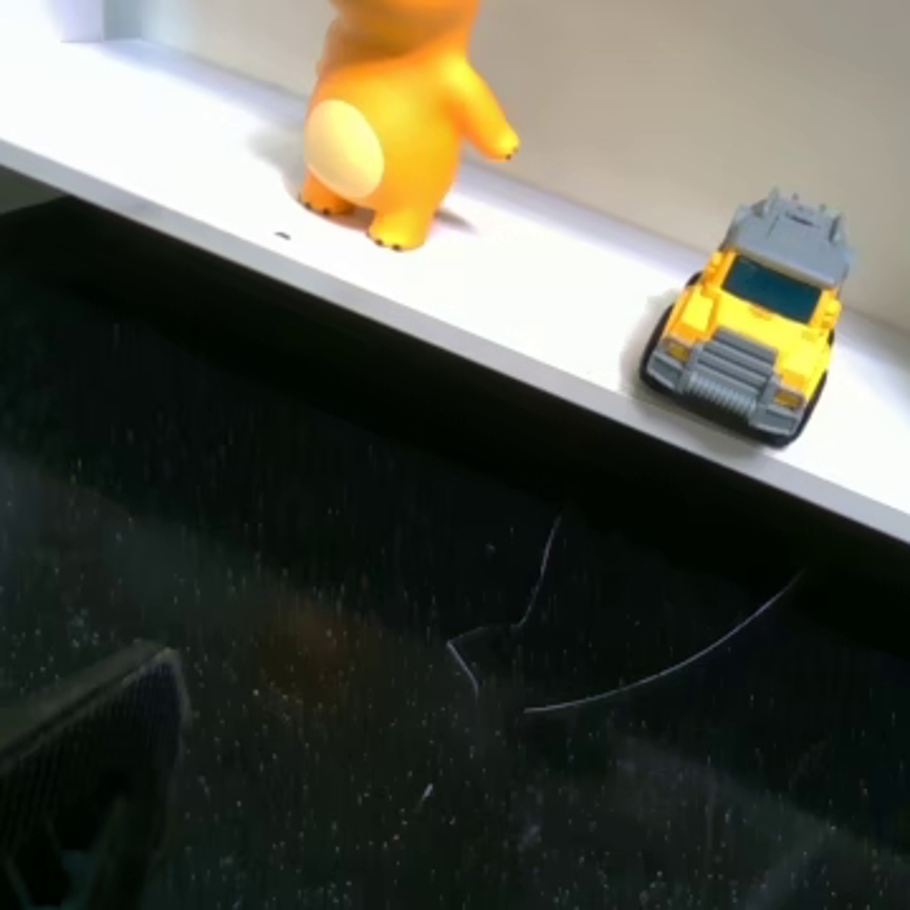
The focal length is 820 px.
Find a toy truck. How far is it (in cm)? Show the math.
Position in the image: (739, 350)
Opposite edges: (693, 275), (831, 343)
Span in pixels = sqrt((831 - 693)**2 + (343 - 275)**2) = 154 px
True span ~ 5.4 cm
Distance from the camera = focal length * true span / span in pixels = 820 * 5.4 / 154 = 28.8 cm
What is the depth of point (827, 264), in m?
0.280
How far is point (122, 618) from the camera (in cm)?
27.7
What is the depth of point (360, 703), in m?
0.276
